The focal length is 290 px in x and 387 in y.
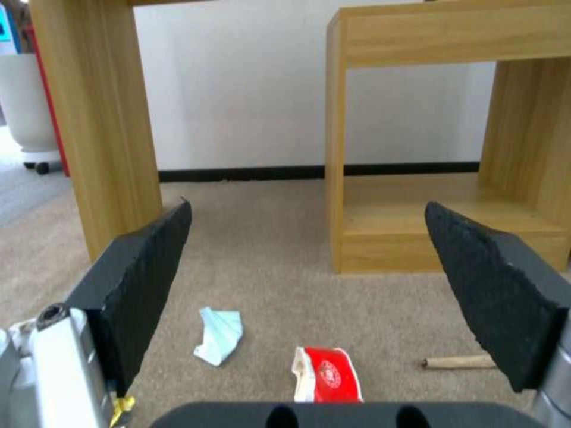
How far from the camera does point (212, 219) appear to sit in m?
1.062

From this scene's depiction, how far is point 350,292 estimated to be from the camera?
703mm

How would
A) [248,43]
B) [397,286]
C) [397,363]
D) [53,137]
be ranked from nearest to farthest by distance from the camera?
[397,363]
[397,286]
[248,43]
[53,137]

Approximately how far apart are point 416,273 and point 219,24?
1055 mm

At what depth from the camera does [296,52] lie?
1.223 metres

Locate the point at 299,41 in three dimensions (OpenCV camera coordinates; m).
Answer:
(0.055, -0.551, 1.210)

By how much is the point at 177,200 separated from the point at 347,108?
2.625ft

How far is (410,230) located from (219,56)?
96.3 centimetres

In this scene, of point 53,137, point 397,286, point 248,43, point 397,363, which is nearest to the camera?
point 397,363

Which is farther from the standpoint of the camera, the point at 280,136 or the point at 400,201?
the point at 280,136

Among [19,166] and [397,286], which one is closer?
[397,286]

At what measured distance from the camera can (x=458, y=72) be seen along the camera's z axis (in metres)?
1.198

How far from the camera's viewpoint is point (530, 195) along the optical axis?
799 mm

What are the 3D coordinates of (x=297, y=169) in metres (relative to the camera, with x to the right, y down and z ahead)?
(0.050, -0.160, 1.359)

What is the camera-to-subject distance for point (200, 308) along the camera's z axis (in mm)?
690

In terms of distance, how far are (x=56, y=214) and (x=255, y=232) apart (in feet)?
2.835

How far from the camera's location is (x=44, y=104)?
60.59 inches

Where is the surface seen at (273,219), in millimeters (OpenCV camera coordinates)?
(-45, 12, 1039)

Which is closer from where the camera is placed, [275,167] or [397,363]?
[397,363]

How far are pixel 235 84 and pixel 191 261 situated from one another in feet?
2.255

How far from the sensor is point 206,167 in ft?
4.540

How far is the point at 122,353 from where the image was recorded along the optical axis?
76mm

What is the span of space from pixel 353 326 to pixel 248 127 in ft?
2.988
